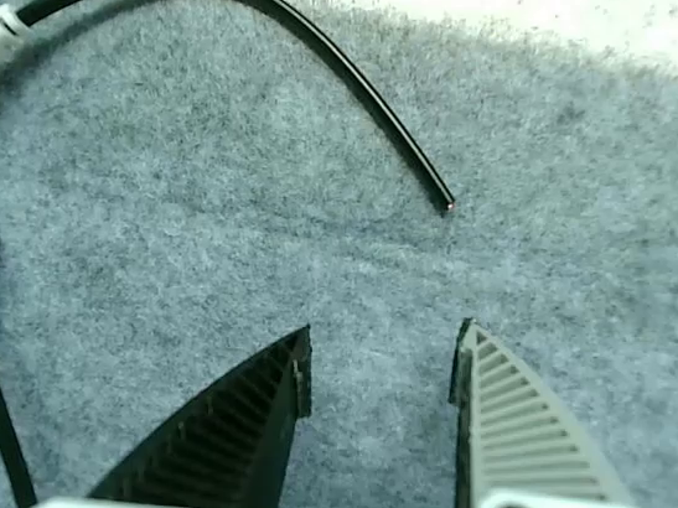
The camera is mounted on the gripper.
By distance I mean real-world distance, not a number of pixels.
Query: What distance separates the spot at pixel (505,50) from the spot at pixel (449,191)? No need to be exact. Tell me briefly.
Result: About 34 millimeters apart.
Query: If I drew a straight line from the spot at pixel (340,198) to the spot at pixel (621,319), how long would it be? No need to be exact. Answer in a sentence.
Result: They're about 71 millimeters apart.
Query: How far is the spot at pixel (505,50) from me, looking through this camera? No need to be exact. Tell me briefly.
Result: 128 millimeters.
Query: Say how far the spot at pixel (241,140) is from the spot at pixel (264,66). No need to be exact. Tell me briefly.
Result: 19 millimeters
Query: What distance separates the spot at pixel (129,35) from the camera? No need to be exact. Tell me briefly.
Result: Around 141 millimeters.
Query: How far away does the spot at pixel (264,66) sit from the point where this was shot? No need to be exact. Tell me briefly.
Result: 136 millimeters from the camera.
Query: Compute the depth of the spot at pixel (621,319) in camera coordinates. No need to be exact. Tell me briefly.
Result: Looks like 128 millimeters.
